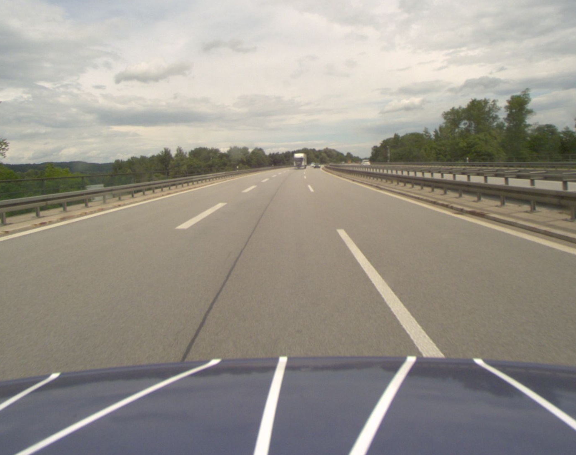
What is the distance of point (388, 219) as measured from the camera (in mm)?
10764

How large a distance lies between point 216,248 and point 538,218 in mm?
7431

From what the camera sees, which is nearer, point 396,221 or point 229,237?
point 229,237

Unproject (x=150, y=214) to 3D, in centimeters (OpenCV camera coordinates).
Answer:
(-465, -48, 1283)

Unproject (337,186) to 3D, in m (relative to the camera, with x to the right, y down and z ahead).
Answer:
(3.20, -2.72, 24.60)

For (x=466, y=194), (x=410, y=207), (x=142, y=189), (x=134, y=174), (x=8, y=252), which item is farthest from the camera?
(x=134, y=174)

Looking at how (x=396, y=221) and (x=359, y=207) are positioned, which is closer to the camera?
(x=396, y=221)

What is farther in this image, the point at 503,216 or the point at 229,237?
the point at 503,216

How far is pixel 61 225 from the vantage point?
10.8 meters

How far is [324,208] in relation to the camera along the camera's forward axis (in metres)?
13.5

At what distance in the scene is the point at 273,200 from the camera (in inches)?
642

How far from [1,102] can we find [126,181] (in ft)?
141

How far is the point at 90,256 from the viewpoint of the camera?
716cm

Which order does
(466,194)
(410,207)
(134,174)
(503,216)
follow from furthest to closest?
(134,174) > (410,207) > (466,194) > (503,216)

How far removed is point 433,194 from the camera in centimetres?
1557

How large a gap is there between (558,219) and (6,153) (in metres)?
68.5

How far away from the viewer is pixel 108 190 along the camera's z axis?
14466 mm

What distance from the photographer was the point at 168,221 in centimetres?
1129

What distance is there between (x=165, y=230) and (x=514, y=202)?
28.3 feet

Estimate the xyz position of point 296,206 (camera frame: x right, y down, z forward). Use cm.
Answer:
(34, -85, 1439)

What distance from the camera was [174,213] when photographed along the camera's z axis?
1302cm

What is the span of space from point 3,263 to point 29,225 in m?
4.42

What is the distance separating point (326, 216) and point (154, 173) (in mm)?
14637
